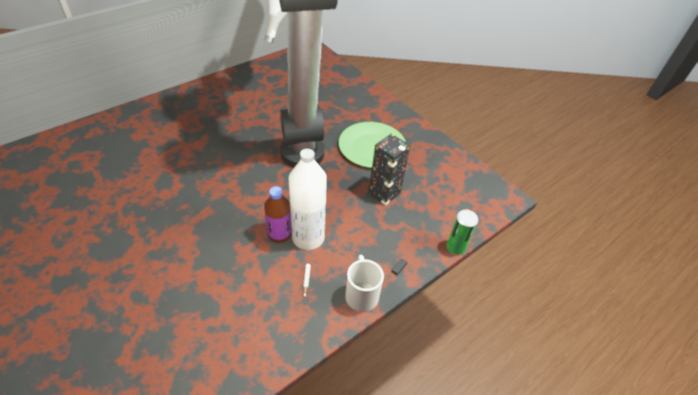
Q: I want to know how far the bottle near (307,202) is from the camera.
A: ~1.10 m.
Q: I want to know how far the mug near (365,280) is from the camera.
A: ~1.17 m.
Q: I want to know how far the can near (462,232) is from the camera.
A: ~1.19 m.
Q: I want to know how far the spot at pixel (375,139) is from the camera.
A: ~1.55 m.
